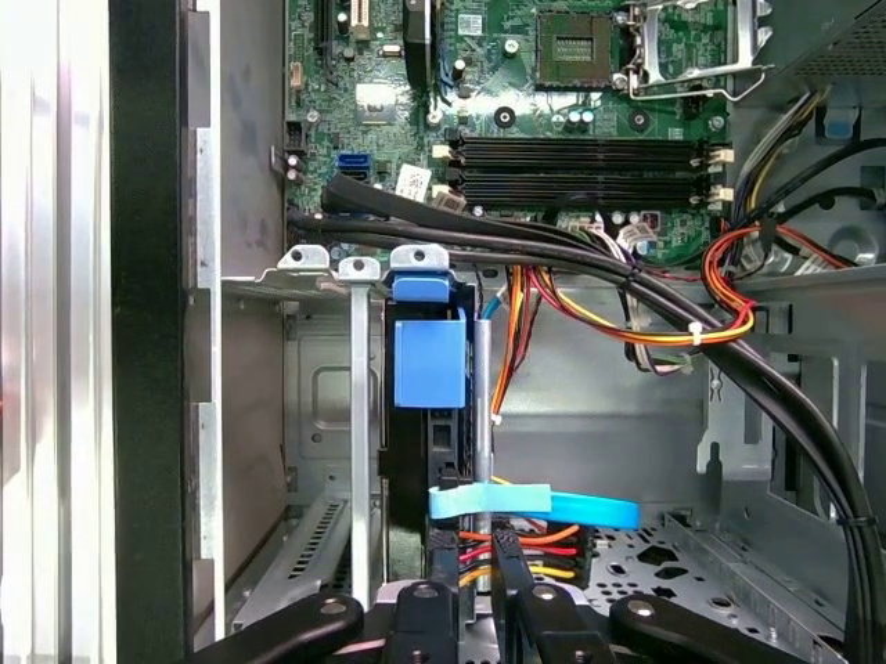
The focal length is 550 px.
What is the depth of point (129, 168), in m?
0.144
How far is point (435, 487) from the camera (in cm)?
16.2
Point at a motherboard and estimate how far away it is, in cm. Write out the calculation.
Location: (478, 107)
Edges: (285, 79), (721, 145)
Apparent size = sqrt((721 - 285)**2 + (145 - 79)**2) = 441 px
Actual size ~ 24.0 cm
Distance = focal length * actual size / apparent size = 550 * 24.0 / 441 = 29.9 cm
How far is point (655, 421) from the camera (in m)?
0.325
